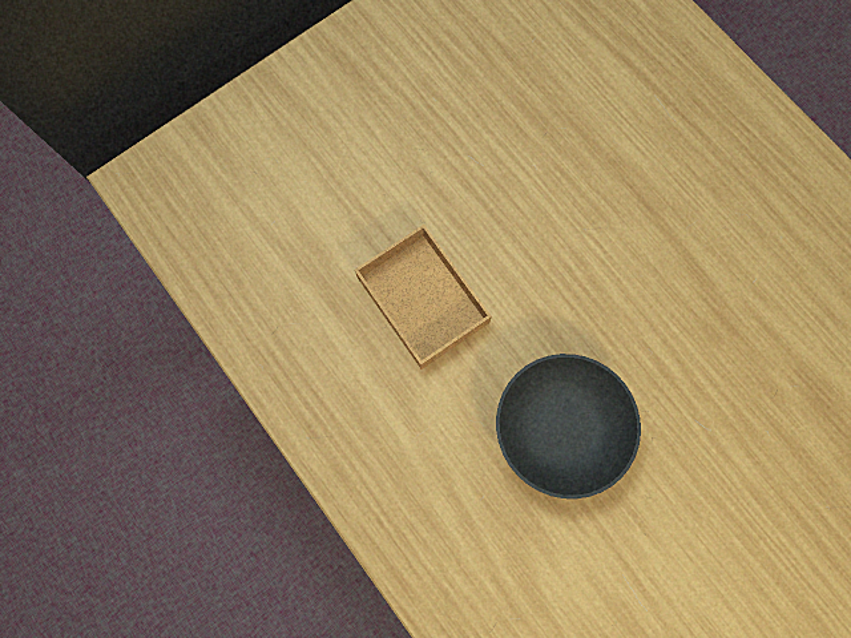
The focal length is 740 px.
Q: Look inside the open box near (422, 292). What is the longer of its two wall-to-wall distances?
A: 10.0 cm.
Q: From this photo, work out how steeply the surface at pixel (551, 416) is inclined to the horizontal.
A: 0°.
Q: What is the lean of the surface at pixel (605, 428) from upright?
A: 57°.
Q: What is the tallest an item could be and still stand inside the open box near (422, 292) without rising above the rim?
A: 2.3 cm.
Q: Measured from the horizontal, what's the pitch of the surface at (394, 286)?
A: 0°.
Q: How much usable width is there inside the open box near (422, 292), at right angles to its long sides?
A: 7.1 cm.
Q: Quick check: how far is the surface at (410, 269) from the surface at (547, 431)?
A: 19.2 cm.
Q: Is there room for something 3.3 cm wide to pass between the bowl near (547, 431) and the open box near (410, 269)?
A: Yep.
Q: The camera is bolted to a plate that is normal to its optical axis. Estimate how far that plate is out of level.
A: 14°.
